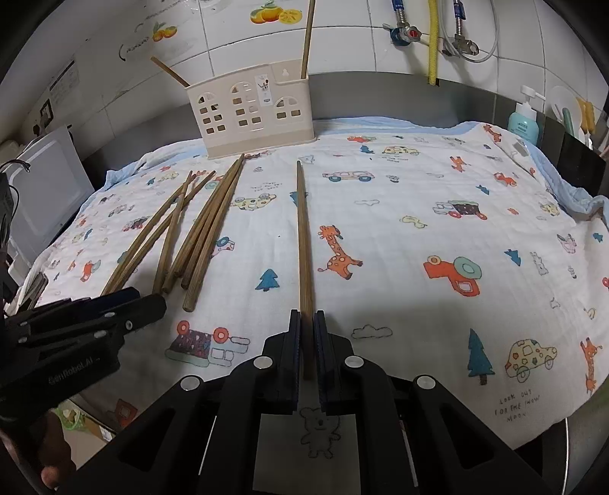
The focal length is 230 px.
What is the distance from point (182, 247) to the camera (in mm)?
190

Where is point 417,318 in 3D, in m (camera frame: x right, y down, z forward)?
(0.065, 0.034, 0.120)

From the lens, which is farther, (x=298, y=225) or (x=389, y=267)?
(x=298, y=225)

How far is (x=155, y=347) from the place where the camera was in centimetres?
12.7

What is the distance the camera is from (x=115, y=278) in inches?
7.12

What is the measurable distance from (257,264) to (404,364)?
118 mm

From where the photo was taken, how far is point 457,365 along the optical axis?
0.094 meters

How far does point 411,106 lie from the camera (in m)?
0.373

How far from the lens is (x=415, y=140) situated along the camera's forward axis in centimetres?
31.4

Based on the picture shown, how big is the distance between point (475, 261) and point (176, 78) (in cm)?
45.0

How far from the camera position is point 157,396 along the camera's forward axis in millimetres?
102

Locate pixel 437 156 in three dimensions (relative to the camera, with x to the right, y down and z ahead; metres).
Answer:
(0.187, -0.143, 0.267)

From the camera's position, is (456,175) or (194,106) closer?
(456,175)

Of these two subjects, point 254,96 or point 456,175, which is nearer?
point 456,175

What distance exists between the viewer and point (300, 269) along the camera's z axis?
15.5cm

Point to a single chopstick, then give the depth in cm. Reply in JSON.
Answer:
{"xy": [303, 244], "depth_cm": 17.1}

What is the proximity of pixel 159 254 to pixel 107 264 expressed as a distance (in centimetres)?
8.9

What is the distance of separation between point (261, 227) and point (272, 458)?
17.1 cm
